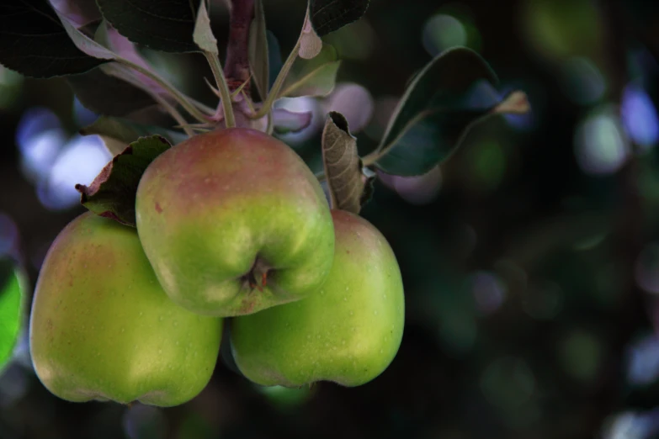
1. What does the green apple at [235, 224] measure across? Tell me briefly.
6.9 cm, roughly.
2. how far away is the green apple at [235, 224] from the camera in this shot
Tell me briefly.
Approximately 33.5 cm.
